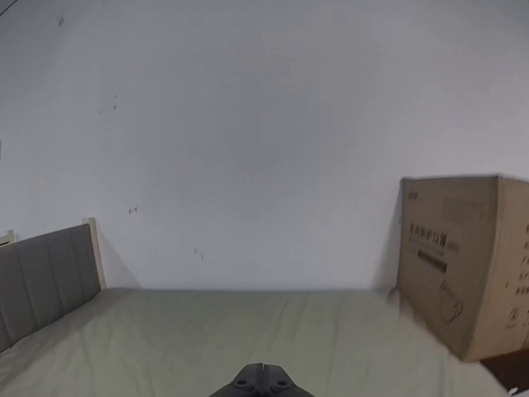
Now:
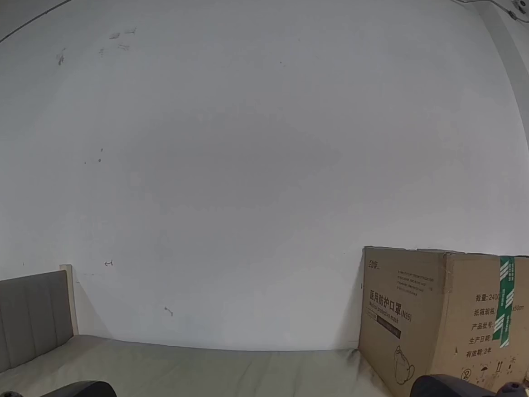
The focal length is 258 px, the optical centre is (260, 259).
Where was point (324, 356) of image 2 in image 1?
[363, 295]
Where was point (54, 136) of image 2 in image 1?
[64, 94]
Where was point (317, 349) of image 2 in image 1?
[354, 287]
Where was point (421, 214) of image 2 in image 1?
[458, 148]
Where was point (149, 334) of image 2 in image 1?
[179, 280]
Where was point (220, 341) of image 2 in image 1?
[253, 282]
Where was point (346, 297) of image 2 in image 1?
[384, 233]
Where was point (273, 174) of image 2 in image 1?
[302, 104]
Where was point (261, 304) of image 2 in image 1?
[296, 240]
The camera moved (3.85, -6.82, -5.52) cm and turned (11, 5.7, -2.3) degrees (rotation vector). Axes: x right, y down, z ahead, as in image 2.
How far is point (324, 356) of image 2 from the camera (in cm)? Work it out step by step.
Same point in image 1: (363, 295)
Lens distortion: too large to triangulate
Depth ≈ 108.7 cm
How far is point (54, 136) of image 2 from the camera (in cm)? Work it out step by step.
Same point in image 1: (64, 94)
Lens distortion: too large to triangulate
Depth ≈ 113.0 cm
